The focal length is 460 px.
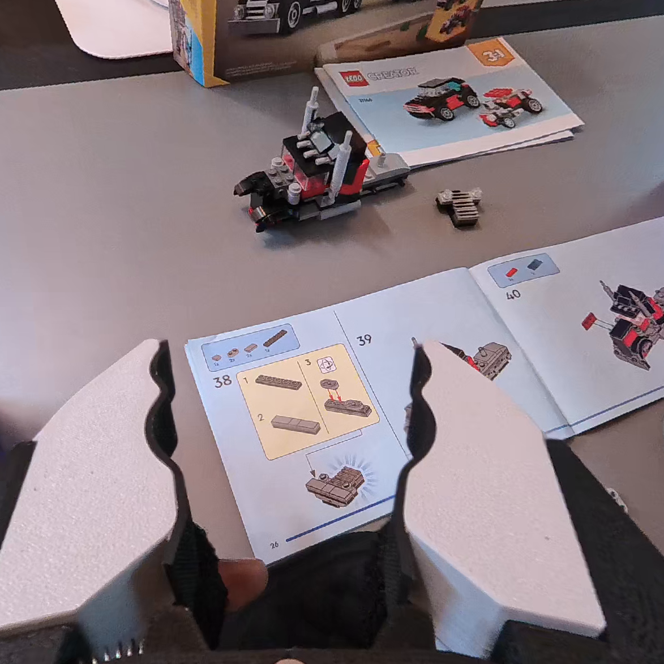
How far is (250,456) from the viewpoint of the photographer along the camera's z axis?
0.751ft

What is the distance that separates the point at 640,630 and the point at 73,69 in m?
0.447

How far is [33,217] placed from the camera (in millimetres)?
277

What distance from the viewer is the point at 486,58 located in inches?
18.43

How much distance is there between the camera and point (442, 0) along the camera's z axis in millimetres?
423

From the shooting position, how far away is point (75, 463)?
78 millimetres

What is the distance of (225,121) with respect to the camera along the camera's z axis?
1.173 ft

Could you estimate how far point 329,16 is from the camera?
0.378 metres

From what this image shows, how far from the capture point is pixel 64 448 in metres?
0.081

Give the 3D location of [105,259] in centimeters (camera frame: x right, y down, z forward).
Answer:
(-13.9, -4.2, 27.2)

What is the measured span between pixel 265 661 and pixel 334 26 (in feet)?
1.436

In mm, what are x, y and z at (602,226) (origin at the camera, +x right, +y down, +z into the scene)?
(205, -77, 381)

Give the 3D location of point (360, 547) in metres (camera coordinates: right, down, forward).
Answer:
(0.012, 0.100, 0.202)

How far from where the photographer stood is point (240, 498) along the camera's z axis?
0.217 m

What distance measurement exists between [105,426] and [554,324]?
11.80 inches
